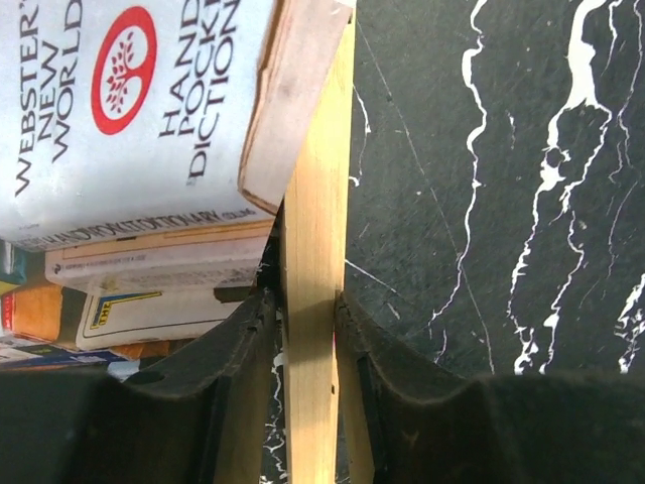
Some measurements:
> Tell me the distance from the camera to pixel (589, 222).
1) 16.9 centimetres
2) 8.2 centimetres
3) 1.9 centimetres
4) 4.0 centimetres
1
> How far from the camera would you say pixel (102, 259) is?
1) 12.7 centimetres
2) 7.1 centimetres
3) 2.3 centimetres
4) 4.0 centimetres
1
> Where along the depth axis is pixel (284, 445), counting from the camera?
1) 35.4 centimetres
2) 18.6 centimetres
3) 5.1 centimetres
4) 9.8 centimetres
2
> Please verify whether the lens is less than 40 centimetres from pixel (588, 225).
1) No
2) Yes
2
> Camera-to-pixel (421, 72) range?
1) 26.5 centimetres
2) 114.4 centimetres
3) 12.7 centimetres
4) 55.0 centimetres
3
> Depth reading at pixel (578, 345)?
1) 20.2 centimetres
2) 33.4 centimetres
3) 55.2 centimetres
4) 91.2 centimetres
1
> Please report the distance between the lens and pixel (573, 113).
1) 9.1 centimetres
2) 14.6 centimetres
2
> Give me the direct distance from pixel (588, 225) to pixel (421, 72).
1) 17.4 centimetres
2) 9.5 centimetres
2
